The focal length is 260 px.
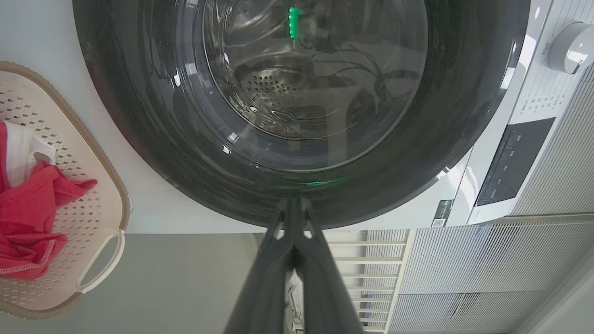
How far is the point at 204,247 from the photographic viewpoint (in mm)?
1040

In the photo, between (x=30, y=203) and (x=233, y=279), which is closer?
(x=30, y=203)

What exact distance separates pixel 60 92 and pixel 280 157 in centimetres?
33.5

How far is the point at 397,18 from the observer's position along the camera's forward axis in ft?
0.99

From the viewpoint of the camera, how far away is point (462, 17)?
267mm

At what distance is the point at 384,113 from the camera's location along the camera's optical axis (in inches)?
13.86

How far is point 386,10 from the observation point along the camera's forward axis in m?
0.30

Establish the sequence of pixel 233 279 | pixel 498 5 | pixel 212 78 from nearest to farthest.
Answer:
1. pixel 498 5
2. pixel 212 78
3. pixel 233 279

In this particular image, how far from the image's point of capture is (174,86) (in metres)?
0.33

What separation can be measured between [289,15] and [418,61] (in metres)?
0.17

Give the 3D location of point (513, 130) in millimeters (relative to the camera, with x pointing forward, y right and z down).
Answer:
(355, 307, -51)

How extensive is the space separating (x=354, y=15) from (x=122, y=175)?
442 millimetres

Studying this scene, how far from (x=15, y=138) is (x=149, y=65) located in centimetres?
22.6

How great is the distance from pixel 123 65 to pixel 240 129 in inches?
6.67

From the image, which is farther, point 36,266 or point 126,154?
point 126,154

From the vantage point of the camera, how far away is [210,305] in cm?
104.9

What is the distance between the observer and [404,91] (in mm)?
330

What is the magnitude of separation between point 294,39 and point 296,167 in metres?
0.18

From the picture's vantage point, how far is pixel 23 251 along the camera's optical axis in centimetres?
30.0

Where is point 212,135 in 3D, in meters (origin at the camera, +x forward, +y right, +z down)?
(0.373, -0.125, -0.047)

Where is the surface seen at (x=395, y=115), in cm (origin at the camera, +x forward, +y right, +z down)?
(34.4, 13.2, -7.0)

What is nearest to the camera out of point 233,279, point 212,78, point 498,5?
point 498,5

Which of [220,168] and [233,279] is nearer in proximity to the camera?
[220,168]
